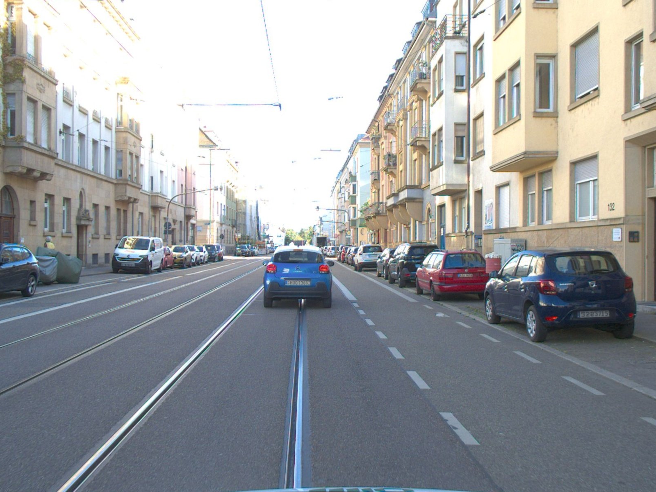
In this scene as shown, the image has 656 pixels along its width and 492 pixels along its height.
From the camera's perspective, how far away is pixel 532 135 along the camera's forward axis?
20092 millimetres

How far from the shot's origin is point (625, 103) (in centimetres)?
1591

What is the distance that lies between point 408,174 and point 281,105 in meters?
29.4

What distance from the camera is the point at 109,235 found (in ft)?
138

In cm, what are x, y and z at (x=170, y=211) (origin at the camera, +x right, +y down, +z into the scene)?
(-1443, -299, 6063)

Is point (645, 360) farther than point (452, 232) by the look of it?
No

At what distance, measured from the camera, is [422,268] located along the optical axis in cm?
2149

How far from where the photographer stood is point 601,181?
1721 centimetres

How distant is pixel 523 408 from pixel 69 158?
109ft

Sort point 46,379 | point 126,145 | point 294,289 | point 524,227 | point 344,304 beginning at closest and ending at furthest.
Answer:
1. point 46,379
2. point 294,289
3. point 344,304
4. point 524,227
5. point 126,145

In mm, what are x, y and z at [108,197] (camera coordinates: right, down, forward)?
(-13769, -2886, 41369)

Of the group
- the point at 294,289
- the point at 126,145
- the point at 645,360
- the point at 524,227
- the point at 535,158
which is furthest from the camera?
the point at 126,145

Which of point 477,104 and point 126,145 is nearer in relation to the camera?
point 477,104

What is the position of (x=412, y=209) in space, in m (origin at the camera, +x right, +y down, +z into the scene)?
(5.45, -2.28, 42.88)

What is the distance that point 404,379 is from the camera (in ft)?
25.2

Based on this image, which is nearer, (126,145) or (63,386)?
(63,386)

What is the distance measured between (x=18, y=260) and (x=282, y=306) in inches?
358

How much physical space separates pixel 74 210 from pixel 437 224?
20194mm

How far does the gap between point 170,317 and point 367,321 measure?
165 inches

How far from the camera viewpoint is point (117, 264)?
3519 cm

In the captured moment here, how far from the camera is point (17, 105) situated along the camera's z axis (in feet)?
89.2

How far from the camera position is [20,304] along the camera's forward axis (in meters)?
17.9

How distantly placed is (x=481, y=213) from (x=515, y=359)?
21050 mm
